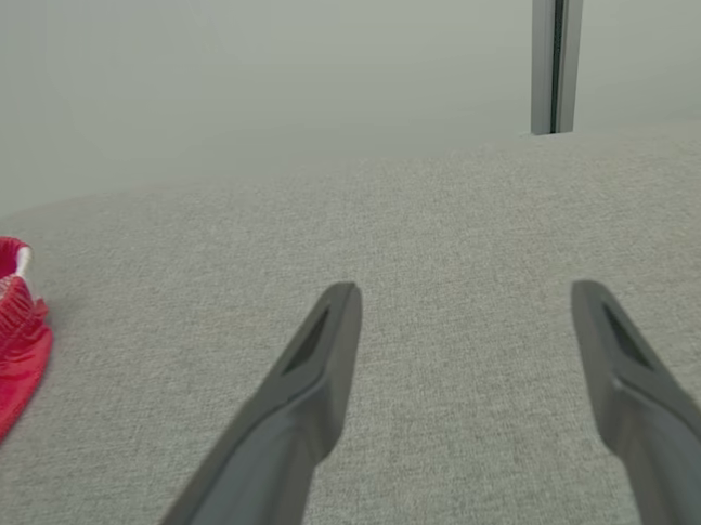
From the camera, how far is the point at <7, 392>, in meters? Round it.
around 0.27 m
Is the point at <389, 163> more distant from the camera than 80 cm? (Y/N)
N
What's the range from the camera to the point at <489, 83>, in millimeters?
around 731 mm
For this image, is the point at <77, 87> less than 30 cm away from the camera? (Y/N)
N
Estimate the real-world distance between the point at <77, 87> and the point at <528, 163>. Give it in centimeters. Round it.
around 64 cm
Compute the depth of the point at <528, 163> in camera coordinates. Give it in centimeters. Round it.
around 38 cm
